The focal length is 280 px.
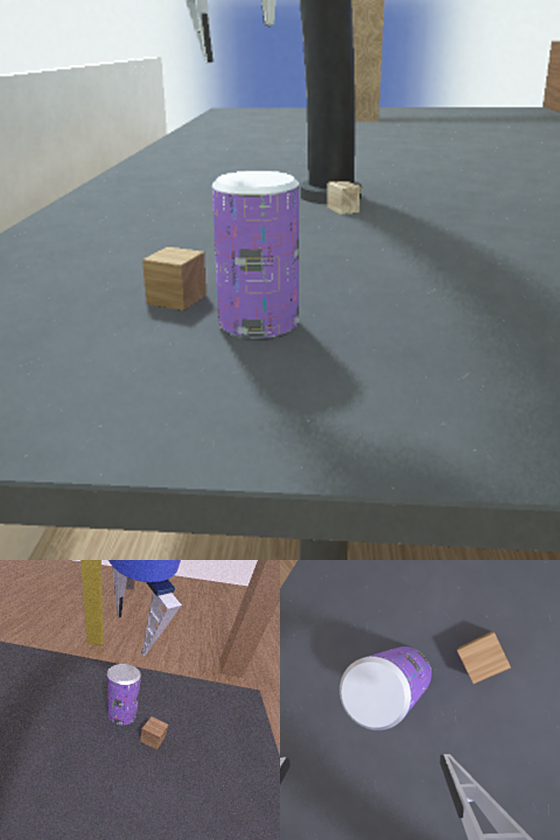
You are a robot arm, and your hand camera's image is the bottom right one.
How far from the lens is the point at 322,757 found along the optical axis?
0.409m

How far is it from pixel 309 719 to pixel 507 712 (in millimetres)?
272

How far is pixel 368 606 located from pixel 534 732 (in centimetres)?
24.9

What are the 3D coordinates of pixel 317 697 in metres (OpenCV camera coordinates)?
(-0.148, -0.004, 0.385)

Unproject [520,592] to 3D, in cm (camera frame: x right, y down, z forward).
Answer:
(10.6, -11.5, 30.4)

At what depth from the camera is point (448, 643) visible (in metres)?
0.332

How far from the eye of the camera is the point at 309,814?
0.442 meters

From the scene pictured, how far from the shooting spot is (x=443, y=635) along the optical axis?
0.330 metres

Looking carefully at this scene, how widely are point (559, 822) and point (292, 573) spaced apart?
461 mm

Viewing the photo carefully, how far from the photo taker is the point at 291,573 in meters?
0.345

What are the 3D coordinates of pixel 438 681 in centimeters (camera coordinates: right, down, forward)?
(2.2, -2.3, 34.6)

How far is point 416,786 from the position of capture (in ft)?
1.277

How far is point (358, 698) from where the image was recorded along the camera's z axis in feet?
0.780

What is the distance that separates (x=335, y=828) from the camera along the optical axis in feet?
1.438

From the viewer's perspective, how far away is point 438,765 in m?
0.375
